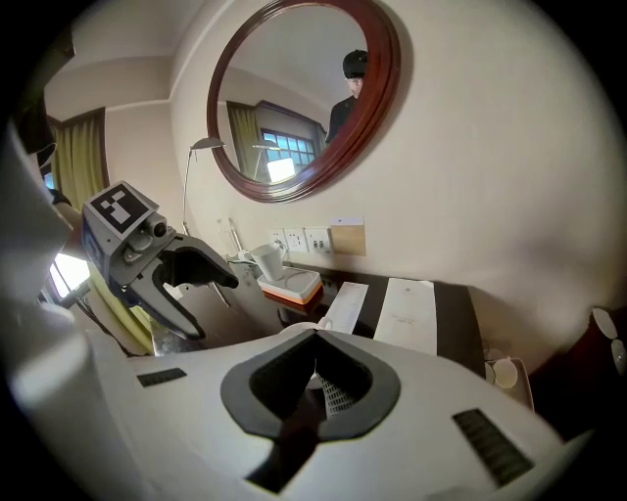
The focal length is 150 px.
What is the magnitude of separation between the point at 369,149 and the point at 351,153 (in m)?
0.046

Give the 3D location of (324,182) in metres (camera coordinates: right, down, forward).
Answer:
(0.024, -0.180, 0.356)

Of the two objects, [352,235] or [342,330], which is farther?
[352,235]

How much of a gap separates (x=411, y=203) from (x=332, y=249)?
25.7 centimetres

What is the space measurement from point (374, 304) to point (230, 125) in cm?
81.4

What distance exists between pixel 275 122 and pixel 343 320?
56.8cm

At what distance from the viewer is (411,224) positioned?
0.307m

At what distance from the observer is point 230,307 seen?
406mm

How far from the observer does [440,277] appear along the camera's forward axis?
314mm

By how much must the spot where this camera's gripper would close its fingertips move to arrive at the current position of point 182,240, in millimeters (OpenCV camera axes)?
(-177, -70, 58)

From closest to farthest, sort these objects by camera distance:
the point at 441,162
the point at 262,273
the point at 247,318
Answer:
the point at 441,162 < the point at 247,318 < the point at 262,273

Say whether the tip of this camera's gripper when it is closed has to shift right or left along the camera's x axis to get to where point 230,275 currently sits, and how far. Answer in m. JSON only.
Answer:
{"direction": "left", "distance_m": 0.112}

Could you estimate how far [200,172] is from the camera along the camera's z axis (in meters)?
0.721

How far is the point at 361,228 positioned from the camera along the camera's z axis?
38.3cm

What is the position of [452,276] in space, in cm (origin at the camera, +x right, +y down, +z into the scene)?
(34.8, 6.0, 29.4)

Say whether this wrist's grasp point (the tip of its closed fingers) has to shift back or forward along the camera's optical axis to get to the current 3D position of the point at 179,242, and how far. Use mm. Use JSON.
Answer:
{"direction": "forward", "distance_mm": 53}

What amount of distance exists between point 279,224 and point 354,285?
0.344 meters

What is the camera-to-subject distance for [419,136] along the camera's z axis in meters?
0.215

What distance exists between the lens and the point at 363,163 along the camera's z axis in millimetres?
305

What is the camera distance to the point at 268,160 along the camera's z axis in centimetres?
42.7

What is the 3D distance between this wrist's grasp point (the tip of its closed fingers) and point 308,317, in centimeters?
24.3

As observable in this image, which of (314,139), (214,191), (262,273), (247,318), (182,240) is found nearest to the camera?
(182,240)

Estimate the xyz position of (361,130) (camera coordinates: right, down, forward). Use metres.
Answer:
(0.095, -0.256, 0.250)

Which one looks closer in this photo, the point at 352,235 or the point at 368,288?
the point at 368,288

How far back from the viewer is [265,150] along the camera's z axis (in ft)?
1.360

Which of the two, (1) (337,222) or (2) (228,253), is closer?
(1) (337,222)

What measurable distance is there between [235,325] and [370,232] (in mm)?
435
